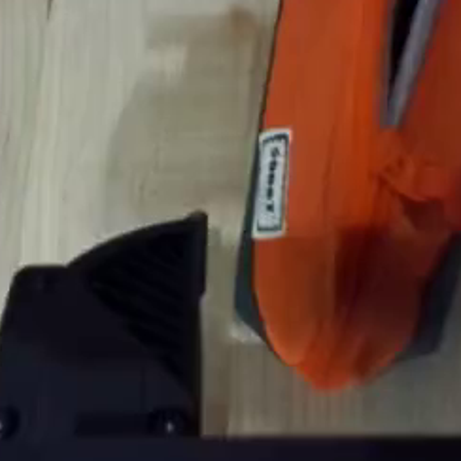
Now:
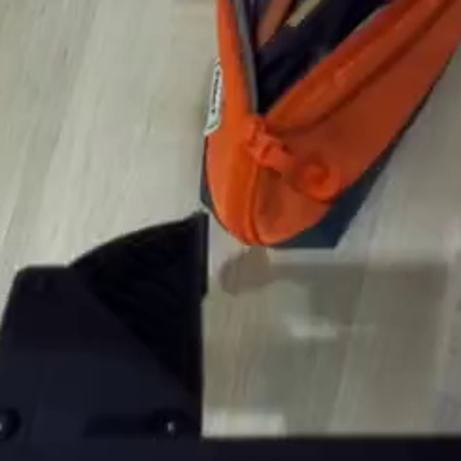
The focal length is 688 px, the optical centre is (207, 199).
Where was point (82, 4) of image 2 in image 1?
[19, 69]
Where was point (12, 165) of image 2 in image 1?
out of view
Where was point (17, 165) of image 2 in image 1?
out of view
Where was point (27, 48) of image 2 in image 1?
out of view
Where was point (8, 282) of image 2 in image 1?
out of view
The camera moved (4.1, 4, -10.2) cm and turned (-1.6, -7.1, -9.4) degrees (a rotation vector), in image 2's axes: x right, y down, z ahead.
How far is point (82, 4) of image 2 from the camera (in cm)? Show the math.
Match in image 1: (19, 69)
Lens distortion: small
Without the rotation = (19, 69) rotated by (1.6, 7.1, 9.4) degrees = (131, 31)
Parallax in x = 131 - 82 = 49 px
Pixels from centre = 131 - 207 = -76 px
Depth = (focal length · move right - pixels from centre · move ahead) / parallax = (688 · 4.1 - (-76) · (-10.2)) / 49 = (2820.8 - 775.2) / 49 = 2045.6 / 49 = 41.7 cm
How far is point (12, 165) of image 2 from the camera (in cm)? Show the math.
Match in image 1: out of view, so can't triangulate
Depth by eye ≈ 40.0 cm
